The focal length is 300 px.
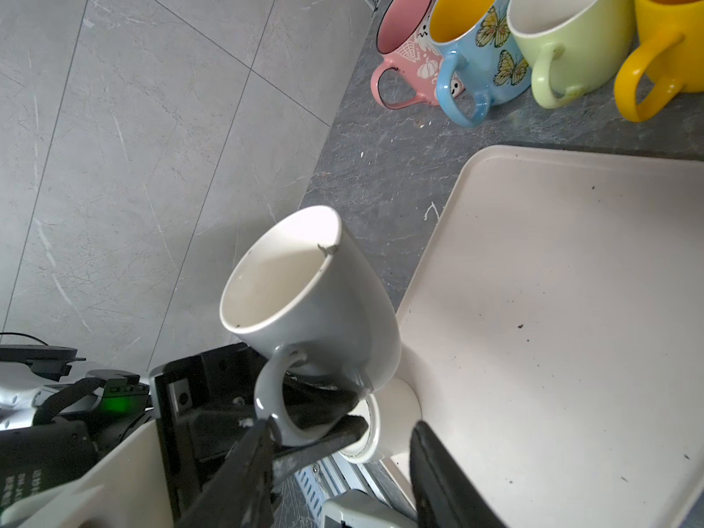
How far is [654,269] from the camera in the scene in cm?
24.3

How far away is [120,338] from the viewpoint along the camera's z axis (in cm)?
63.6

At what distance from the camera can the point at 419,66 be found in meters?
0.373

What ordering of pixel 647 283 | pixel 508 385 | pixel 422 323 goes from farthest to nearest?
pixel 422 323
pixel 508 385
pixel 647 283

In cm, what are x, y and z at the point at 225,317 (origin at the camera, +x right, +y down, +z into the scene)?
(-6.6, 2.6, 15.1)

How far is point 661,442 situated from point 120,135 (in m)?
0.784

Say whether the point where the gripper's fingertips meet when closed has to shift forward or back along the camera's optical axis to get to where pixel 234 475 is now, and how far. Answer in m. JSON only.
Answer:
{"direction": "back", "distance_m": 0.026}

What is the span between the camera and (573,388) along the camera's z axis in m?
0.262

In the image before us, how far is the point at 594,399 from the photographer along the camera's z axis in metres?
0.251

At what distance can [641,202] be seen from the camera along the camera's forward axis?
258mm

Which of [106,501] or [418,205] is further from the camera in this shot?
[418,205]

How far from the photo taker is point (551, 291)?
289 mm

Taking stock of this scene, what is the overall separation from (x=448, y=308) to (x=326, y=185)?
37.0cm

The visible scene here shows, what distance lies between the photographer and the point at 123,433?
0.188m

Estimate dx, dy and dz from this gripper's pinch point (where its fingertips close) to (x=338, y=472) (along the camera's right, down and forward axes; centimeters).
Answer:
(-1.5, 23.1, 33.1)

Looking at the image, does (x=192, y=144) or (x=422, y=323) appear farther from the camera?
(x=192, y=144)

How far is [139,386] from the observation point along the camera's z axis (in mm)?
234

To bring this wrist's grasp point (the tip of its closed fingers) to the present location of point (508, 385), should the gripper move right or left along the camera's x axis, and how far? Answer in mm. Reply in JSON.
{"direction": "right", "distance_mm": 158}

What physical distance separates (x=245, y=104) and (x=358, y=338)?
630 mm

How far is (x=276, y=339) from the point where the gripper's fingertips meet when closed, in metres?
0.053

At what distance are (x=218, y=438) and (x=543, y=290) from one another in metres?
0.298

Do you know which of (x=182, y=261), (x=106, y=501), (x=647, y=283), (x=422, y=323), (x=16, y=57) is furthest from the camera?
(x=182, y=261)

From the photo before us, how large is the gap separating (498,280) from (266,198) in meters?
0.562

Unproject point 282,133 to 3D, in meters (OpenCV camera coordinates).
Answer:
(-0.164, -0.284, 0.683)

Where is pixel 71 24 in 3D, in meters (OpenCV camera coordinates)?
(-0.437, -0.349, 0.441)

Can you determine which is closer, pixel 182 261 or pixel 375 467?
pixel 375 467

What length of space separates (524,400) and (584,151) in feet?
0.765
